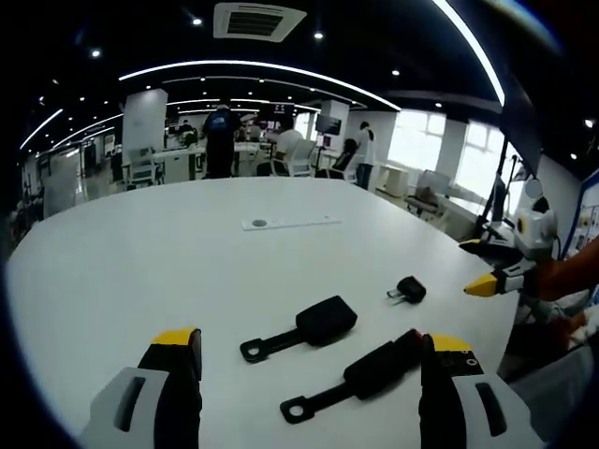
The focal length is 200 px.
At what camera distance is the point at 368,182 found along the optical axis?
4.25 meters

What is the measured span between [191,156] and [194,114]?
3.43 meters

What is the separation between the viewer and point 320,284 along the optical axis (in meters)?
0.35

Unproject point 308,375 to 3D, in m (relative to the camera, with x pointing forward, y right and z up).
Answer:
(0.198, 0.000, -0.160)

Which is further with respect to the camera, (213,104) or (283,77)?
(213,104)

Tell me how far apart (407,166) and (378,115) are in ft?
7.20

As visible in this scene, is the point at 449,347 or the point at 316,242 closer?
the point at 449,347

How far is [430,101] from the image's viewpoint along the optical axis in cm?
344.7

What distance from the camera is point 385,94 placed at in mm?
3939

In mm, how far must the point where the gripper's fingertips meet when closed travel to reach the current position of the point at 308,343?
147

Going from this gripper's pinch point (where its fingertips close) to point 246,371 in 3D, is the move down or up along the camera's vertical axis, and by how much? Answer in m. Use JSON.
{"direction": "down", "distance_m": 0.095}

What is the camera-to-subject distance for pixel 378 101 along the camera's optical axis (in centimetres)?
472.9

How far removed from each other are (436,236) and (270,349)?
735 millimetres

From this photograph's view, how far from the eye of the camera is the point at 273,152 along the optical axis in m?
3.17

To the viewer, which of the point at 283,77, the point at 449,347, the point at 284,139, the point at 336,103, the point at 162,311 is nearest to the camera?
the point at 449,347

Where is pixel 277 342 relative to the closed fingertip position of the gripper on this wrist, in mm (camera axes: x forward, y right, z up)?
(114, -43, -71)

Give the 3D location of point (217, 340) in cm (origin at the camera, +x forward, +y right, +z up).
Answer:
(21.8, -11.9, -12.9)

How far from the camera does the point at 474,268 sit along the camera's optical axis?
0.48m

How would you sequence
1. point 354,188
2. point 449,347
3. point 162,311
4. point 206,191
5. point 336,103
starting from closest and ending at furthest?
point 449,347
point 162,311
point 206,191
point 354,188
point 336,103

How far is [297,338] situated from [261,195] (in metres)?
0.63

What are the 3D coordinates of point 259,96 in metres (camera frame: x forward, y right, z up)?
(5.097, -1.603, 4.757)

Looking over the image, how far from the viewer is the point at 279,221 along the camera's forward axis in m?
0.57

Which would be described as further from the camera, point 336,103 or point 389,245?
point 336,103

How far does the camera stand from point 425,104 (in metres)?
3.72

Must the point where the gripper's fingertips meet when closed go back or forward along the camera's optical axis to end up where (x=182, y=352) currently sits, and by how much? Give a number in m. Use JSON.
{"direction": "back", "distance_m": 0.049}

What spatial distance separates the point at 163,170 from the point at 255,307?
3197 millimetres

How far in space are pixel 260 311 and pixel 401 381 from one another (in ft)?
0.74
